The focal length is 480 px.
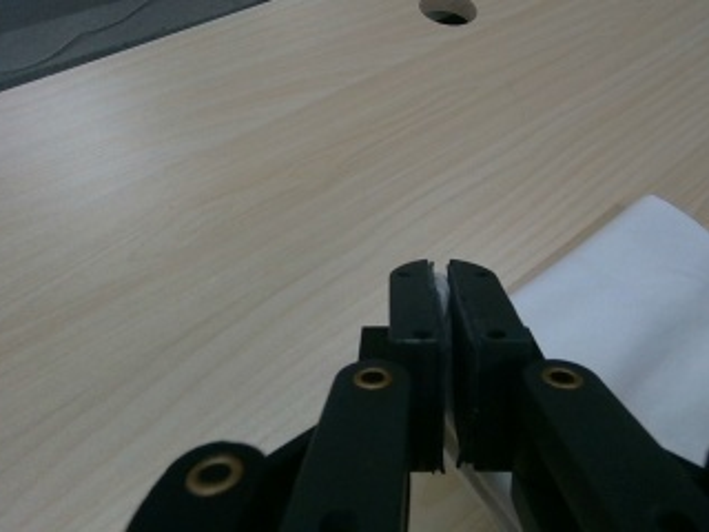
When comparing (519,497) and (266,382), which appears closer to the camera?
(519,497)

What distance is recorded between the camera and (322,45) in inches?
14.52

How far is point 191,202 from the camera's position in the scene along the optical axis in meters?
0.290

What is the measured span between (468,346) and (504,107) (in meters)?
0.304

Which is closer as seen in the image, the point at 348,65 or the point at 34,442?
the point at 34,442

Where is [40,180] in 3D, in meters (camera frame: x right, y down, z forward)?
(-0.182, -0.050, 0.298)

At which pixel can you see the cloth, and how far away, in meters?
[696,333], 0.226 meters

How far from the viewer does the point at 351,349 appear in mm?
245

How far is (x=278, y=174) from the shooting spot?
0.303m

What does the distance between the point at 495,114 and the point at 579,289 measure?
15.8 centimetres

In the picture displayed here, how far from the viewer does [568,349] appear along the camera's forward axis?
0.722 feet

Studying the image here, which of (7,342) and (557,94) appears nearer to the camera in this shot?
(7,342)

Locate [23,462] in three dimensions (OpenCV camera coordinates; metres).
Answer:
(-0.141, 0.084, 0.219)

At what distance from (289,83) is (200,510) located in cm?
33.4

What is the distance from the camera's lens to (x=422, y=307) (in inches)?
3.44

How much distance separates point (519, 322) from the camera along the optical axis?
8.0 centimetres

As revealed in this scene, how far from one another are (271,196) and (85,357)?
12.8 cm

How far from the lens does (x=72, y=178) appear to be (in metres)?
0.299
